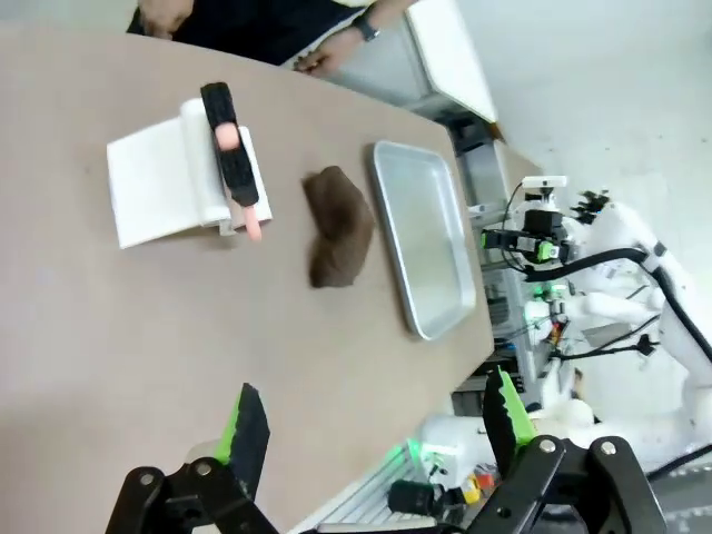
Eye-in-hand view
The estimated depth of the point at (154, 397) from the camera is 32.1 cm.
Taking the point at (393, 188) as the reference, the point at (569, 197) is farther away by 283.0 cm.
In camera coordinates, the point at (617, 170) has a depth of 314.9 cm.
